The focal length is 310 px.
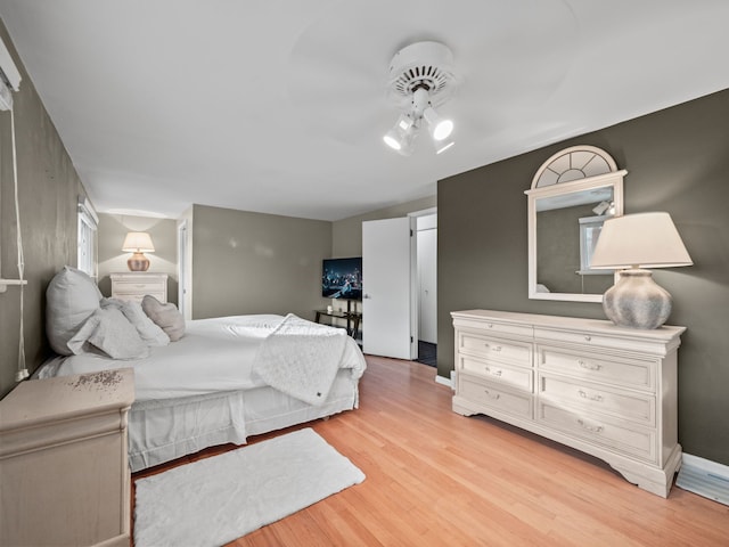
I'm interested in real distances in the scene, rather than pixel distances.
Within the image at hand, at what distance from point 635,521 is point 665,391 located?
72 centimetres

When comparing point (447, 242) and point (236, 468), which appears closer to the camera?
point (236, 468)

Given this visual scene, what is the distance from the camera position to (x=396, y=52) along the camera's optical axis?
1.52 meters

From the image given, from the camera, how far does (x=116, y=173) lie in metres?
3.43

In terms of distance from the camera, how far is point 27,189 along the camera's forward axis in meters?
1.71

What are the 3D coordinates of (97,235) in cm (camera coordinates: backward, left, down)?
(-538, 457, -65)

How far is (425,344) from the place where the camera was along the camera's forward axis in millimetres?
5504

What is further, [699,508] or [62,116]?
[62,116]

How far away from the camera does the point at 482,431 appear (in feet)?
8.06

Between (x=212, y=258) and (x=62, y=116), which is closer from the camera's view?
(x=62, y=116)

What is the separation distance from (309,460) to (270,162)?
2594 mm

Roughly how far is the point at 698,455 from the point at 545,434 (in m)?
0.85

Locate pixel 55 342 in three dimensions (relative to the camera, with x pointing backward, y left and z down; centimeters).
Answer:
(-192, 189, 42)

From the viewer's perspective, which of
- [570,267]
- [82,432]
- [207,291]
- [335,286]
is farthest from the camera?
[335,286]

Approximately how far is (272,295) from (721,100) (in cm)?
549

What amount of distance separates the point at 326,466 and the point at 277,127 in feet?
7.76

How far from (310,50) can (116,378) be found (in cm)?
181

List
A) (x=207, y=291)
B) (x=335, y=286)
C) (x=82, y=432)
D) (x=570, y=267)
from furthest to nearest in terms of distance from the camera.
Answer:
1. (x=335, y=286)
2. (x=207, y=291)
3. (x=570, y=267)
4. (x=82, y=432)

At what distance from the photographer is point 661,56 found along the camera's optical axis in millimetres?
1597

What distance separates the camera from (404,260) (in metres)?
4.47

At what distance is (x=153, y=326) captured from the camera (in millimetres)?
2428

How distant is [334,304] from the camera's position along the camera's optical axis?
611 centimetres

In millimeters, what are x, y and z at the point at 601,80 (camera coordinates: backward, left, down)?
(-1788, -1351, -1098)
